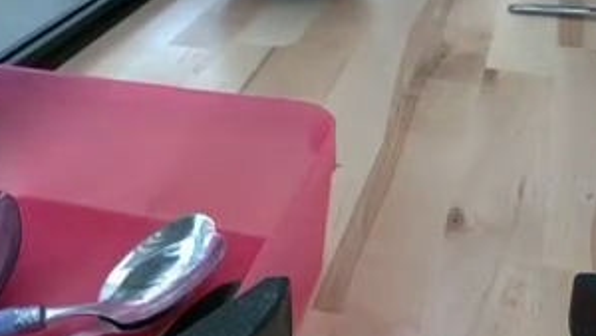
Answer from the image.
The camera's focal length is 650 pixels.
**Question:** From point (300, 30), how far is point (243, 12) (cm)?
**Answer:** ~5.8 cm

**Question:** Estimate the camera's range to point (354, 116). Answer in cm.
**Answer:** ~37.3 cm

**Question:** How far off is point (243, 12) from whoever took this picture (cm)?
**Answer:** ~50.5 cm

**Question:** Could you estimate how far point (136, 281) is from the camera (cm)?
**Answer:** ~25.3 cm

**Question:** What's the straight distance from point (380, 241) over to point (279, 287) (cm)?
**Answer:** ~18.9 cm

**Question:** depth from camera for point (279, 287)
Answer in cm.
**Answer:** ~10.0 cm

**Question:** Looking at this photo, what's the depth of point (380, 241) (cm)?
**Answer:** ~28.4 cm

